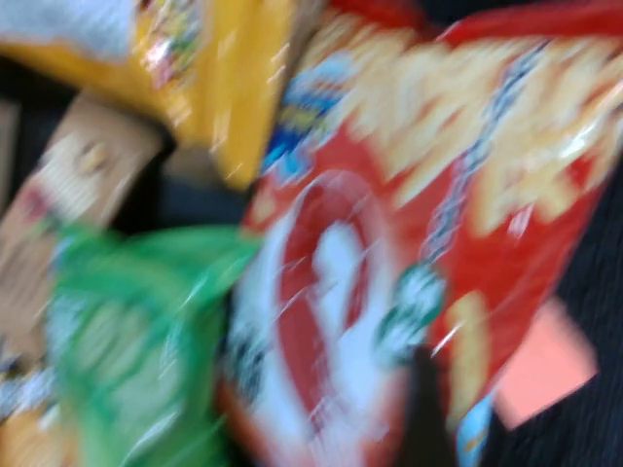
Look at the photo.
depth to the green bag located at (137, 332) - 244 millimeters
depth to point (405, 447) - 77 millimeters
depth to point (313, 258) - 225 millimeters
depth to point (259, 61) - 244 millimeters
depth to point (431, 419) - 83 millimeters
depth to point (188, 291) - 235 millimeters
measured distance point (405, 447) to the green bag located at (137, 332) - 187 millimeters
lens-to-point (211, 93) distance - 252 millimeters
